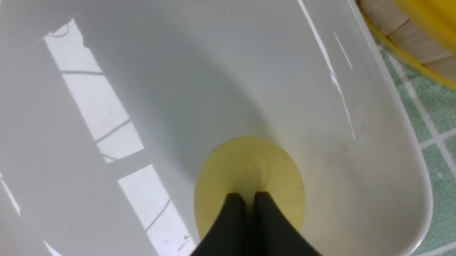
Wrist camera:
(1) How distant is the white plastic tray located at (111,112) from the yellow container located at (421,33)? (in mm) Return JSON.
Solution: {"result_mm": 155}
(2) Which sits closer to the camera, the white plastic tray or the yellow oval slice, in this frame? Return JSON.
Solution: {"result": "yellow oval slice"}
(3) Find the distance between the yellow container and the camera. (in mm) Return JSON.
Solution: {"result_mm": 109}
